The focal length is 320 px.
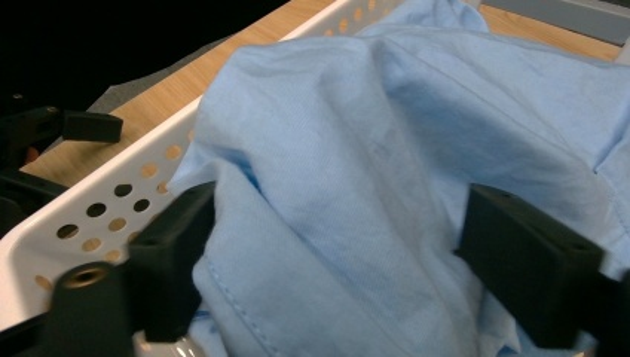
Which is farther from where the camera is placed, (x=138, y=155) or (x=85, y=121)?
(x=85, y=121)

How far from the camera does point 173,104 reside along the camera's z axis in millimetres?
291

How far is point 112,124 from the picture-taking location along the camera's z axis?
260mm

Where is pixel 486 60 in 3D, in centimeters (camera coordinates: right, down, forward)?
(6.6, -4.6, 12.2)

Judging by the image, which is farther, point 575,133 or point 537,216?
point 575,133

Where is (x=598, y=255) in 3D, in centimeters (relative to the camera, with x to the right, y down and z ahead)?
(5.5, 1.5, 6.2)

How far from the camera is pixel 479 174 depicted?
0.327 feet

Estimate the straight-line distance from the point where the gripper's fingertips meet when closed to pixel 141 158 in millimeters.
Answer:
105

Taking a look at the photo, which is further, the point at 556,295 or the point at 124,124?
the point at 124,124

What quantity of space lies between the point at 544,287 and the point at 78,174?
303 millimetres

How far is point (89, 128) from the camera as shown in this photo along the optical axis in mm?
251

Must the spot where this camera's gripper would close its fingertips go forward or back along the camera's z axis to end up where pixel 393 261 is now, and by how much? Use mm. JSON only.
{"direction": "back", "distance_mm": 41}

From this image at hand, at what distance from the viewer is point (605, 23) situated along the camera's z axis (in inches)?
6.53

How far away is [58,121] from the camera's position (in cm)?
23.7

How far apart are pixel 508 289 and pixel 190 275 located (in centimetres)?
7.4

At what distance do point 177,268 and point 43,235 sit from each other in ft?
0.389

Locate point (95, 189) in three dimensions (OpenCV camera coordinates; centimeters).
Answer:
(-10.1, 0.5, 14.9)

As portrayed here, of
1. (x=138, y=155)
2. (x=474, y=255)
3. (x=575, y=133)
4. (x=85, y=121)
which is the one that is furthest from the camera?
(x=85, y=121)

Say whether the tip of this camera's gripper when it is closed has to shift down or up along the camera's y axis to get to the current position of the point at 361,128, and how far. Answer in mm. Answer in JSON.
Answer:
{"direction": "up", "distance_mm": 22}

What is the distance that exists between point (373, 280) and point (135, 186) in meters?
0.139

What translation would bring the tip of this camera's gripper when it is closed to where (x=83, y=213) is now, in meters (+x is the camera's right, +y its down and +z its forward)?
(-0.117, 0.008, 0.038)

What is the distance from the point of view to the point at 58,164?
0.263 meters

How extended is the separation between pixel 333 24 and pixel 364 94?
136mm

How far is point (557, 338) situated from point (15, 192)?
238 millimetres

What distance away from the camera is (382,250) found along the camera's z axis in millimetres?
71

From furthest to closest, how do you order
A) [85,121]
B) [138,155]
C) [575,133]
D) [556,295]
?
[85,121], [138,155], [575,133], [556,295]

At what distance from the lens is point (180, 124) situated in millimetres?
163
